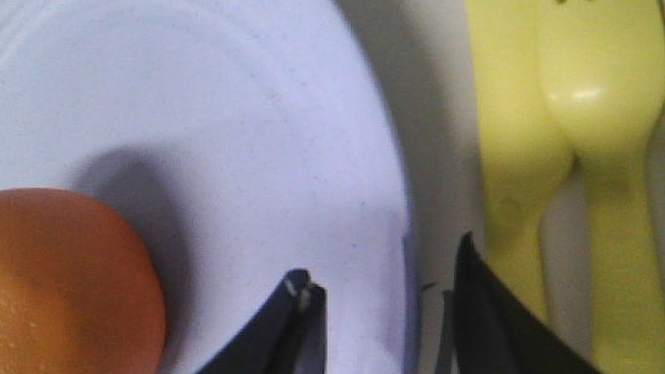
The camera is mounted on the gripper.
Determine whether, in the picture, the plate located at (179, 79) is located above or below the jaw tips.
above
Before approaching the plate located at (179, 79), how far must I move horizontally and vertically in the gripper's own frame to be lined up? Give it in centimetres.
6.1cm left / 2.6cm up
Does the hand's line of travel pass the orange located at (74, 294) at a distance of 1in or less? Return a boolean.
false
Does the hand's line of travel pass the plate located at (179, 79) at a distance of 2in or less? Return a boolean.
false
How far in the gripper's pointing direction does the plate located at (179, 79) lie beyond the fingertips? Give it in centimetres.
approximately 7.7cm
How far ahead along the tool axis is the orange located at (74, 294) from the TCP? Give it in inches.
approximately 0.8in
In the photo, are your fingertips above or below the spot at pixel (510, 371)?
above
